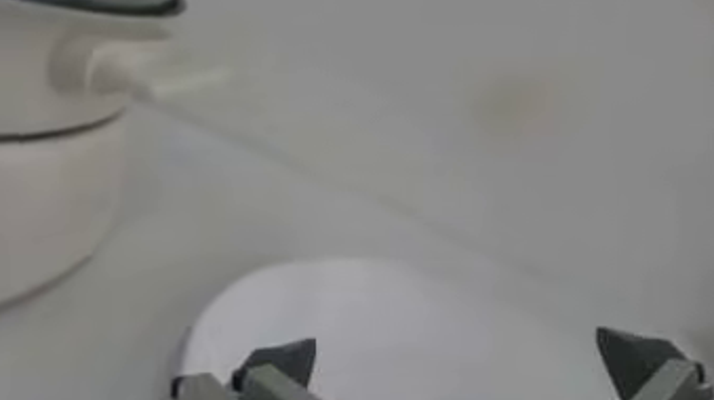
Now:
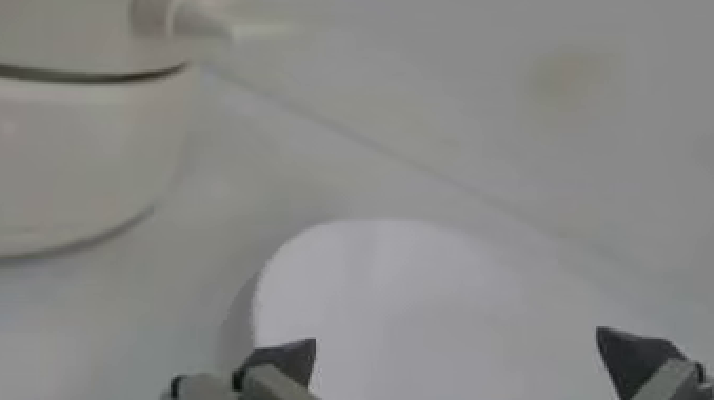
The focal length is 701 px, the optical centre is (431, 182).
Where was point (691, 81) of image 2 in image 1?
[637, 107]
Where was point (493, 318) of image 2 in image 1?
[442, 356]
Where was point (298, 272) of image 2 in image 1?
[237, 321]
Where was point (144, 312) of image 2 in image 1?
[76, 371]
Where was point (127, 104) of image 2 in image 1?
[53, 161]
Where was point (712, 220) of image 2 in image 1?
[664, 242]
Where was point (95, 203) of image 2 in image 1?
[25, 261]
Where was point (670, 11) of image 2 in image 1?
[613, 40]
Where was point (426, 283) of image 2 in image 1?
[373, 323]
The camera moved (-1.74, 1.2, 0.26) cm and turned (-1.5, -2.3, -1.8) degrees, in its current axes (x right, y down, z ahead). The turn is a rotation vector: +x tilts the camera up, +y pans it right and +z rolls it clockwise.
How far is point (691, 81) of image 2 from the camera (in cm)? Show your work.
In image 1: (637, 107)
Lens distortion: small
Without the rotation = (637, 107) rotated by (1.5, 2.3, 1.8) degrees = (671, 94)
Parallax in x = 671 − 691 = -20 px
Pixels from centre = 671 − 431 = 240 px
Depth = (focal length × move right − pixels from centre × move ahead) / parallax = (701 × (-1.74) − 240 × 0.26) / (-20) = (-1219.74 − 62.4) / (-20) = -1282.14 / (-20) = 64.1 cm
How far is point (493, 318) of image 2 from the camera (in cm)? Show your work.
In image 1: (442, 356)
Lens distortion: small
Without the rotation = (442, 356) rotated by (1.5, 2.3, 1.8) degrees = (465, 338)
Parallax in x = 465 − 493 = -28 px
Pixels from centre = 465 − 431 = 34 px
Depth = (focal length × move right − pixels from centre × move ahead) / parallax = (701 × (-1.74) − 34 × 0.26) / (-28) = (-1219.74 − 8.84) / (-28) = -1228.58 / (-28) = 43.9 cm
